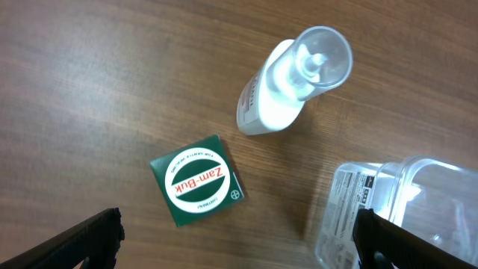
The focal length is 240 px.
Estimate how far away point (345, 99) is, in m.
0.267
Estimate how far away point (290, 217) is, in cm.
24.9
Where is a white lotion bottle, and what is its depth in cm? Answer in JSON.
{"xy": [306, 68], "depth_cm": 11.9}
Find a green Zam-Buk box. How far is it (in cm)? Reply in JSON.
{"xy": [195, 175], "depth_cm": 21.0}
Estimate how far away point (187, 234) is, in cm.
23.1
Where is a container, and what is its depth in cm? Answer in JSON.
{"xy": [419, 191], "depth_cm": 27.8}
